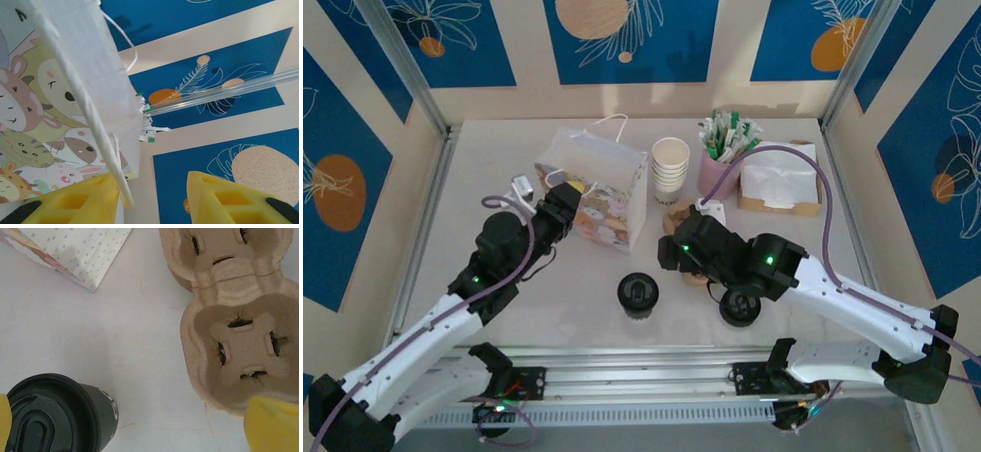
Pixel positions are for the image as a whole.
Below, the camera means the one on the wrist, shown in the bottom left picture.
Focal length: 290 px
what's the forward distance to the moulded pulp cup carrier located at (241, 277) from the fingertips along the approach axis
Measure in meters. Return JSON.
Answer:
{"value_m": 0.148}
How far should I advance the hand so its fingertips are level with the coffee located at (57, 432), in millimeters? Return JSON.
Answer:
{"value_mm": 73}
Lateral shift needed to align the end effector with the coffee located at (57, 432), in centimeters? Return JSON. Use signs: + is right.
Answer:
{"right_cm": -5.0}
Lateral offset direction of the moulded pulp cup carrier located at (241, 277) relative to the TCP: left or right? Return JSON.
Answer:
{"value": "right"}
